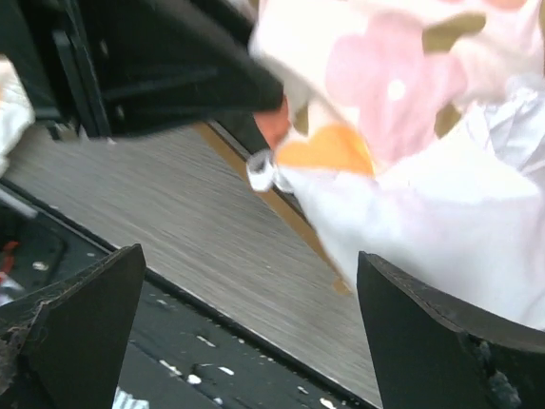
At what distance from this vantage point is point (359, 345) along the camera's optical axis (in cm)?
33.7

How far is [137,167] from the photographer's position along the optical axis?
0.445 m

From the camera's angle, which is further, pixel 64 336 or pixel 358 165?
pixel 358 165

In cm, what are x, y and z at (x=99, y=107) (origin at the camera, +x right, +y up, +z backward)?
(-6.7, 3.7, -15.7)

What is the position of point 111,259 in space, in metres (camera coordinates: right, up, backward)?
(-0.050, -0.017, -0.126)

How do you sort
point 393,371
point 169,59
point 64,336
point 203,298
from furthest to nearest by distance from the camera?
1. point 203,298
2. point 169,59
3. point 393,371
4. point 64,336

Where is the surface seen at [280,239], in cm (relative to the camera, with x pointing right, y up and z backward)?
(0.6, -3.2, -37.7)

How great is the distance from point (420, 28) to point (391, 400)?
0.449 ft

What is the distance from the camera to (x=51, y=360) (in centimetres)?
8.1

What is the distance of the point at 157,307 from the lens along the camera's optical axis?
1.313 ft

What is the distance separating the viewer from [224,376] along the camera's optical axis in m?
0.365

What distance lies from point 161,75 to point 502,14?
135 millimetres

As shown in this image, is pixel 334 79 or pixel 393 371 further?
pixel 334 79

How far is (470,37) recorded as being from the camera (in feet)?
0.537

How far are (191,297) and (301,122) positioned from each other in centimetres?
26.0

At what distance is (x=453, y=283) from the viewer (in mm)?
154

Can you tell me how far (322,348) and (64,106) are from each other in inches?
10.91

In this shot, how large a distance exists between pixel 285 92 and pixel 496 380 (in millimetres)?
150

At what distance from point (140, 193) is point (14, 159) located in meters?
0.204

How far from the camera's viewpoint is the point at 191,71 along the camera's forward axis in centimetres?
16.7

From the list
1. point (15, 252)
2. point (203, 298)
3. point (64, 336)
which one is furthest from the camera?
point (15, 252)

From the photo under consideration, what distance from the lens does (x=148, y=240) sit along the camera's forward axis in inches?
16.59

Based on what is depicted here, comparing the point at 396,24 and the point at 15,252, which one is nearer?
the point at 396,24
